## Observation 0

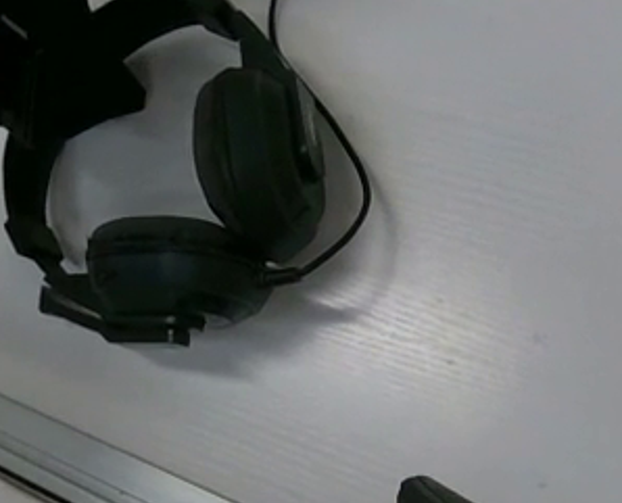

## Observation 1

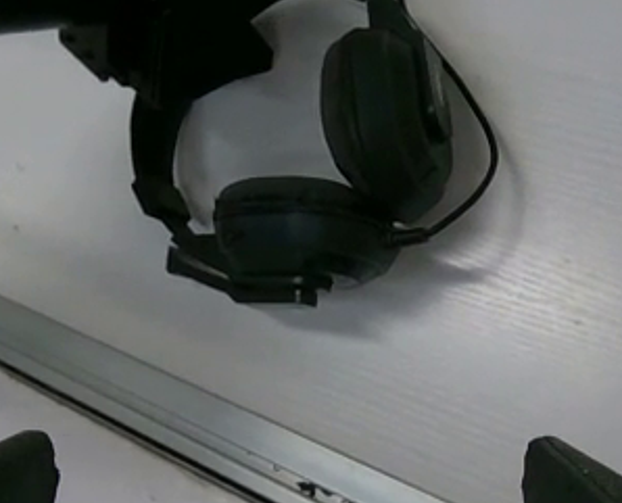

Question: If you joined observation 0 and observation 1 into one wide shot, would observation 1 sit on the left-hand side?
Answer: yes

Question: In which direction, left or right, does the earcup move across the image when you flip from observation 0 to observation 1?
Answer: right

